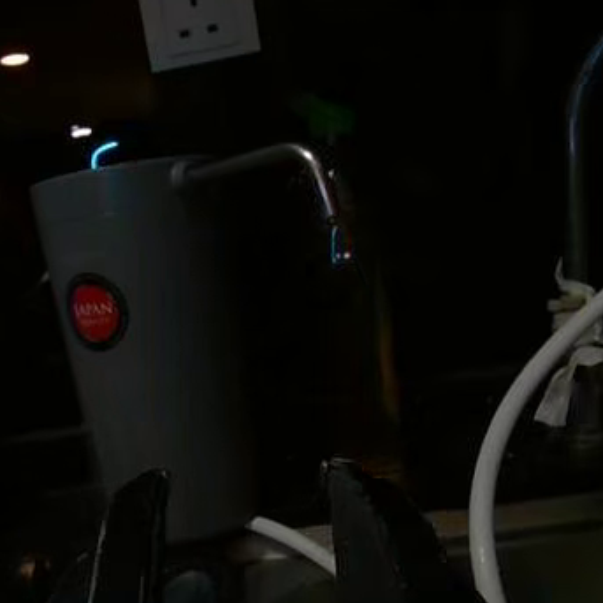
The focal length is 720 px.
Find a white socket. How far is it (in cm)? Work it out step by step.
Pixel: (194, 14)
Opposite edges: (143, 23), (254, 4)
Span in the image = √((254 − 143)² + (23 − 4)²) = 113 px
True span ≈ 8.0 cm
Distance = focal length × true span / span in the image = 720 × 8.0 / 113 = 51.0 cm
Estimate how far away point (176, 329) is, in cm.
43.2
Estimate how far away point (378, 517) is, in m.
0.087
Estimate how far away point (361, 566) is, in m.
0.090
